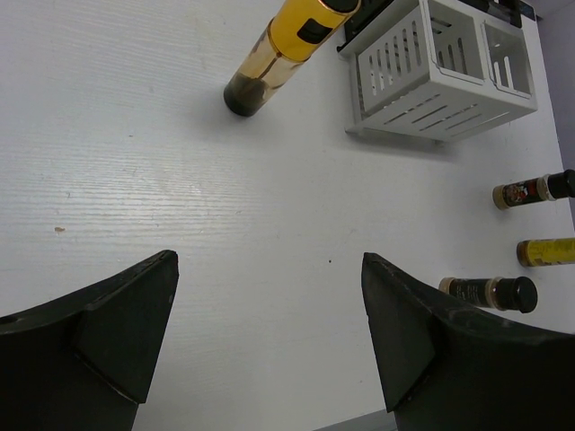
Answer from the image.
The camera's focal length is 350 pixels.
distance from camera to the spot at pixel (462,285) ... 17.7 inches.
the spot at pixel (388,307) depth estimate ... 4.4 inches.
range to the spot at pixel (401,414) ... 3.9 inches.
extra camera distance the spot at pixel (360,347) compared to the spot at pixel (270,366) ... 2.1 inches.
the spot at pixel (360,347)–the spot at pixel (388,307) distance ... 12.5 inches.
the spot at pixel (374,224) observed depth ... 17.3 inches.
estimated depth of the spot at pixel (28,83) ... 11.3 inches.
